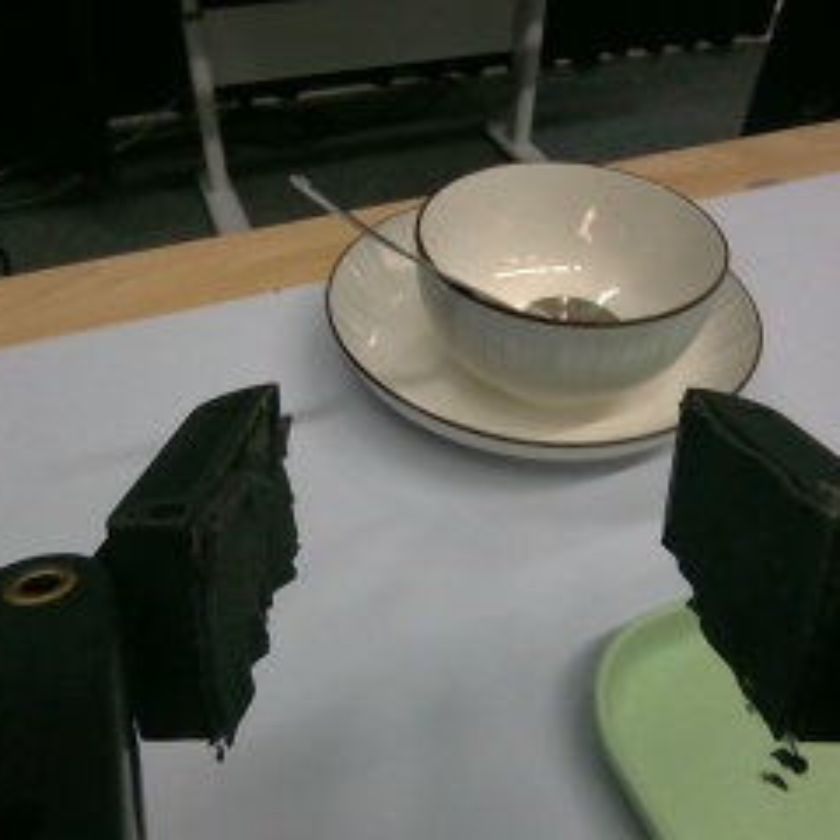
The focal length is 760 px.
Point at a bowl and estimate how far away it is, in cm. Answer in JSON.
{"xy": [572, 239], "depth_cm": 32.6}
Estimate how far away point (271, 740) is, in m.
0.217
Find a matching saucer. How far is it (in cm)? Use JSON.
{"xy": [418, 379], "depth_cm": 31.9}
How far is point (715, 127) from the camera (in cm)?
201.6
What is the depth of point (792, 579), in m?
0.078
